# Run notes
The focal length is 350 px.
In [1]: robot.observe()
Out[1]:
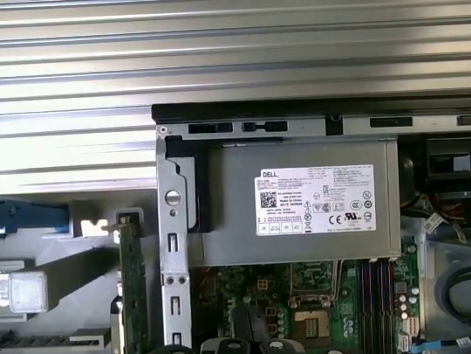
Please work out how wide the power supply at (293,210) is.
about 7.7 centimeters
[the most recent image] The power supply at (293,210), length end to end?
about 12.2 centimeters
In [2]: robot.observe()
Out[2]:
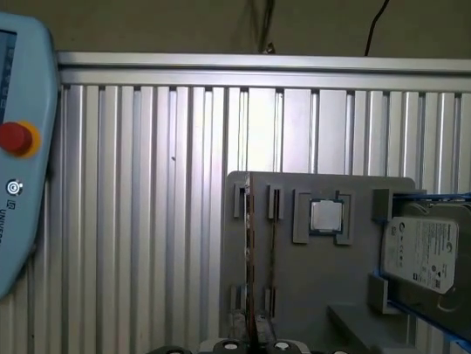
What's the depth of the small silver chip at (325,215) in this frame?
about 36.5 centimeters
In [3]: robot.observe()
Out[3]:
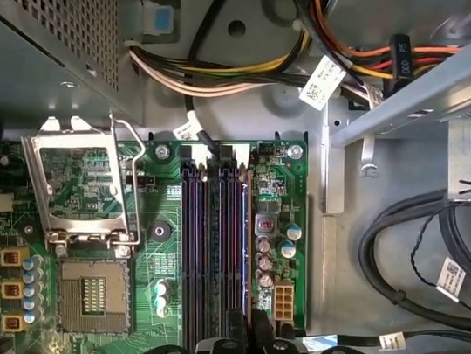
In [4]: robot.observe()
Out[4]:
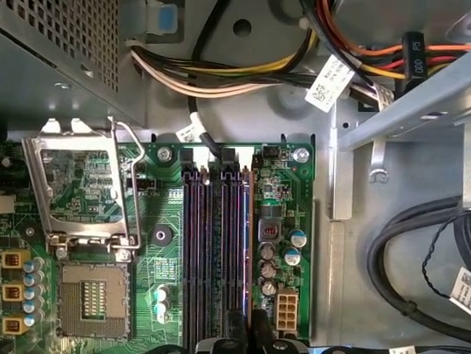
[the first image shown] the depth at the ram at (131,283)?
about 31.5 centimeters
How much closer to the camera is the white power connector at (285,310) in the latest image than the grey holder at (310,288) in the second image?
20.7 centimeters
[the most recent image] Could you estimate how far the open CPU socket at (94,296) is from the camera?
about 18.9 centimeters
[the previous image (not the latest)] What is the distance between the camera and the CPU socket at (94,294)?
about 19.2 centimeters
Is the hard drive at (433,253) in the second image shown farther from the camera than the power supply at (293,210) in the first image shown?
yes
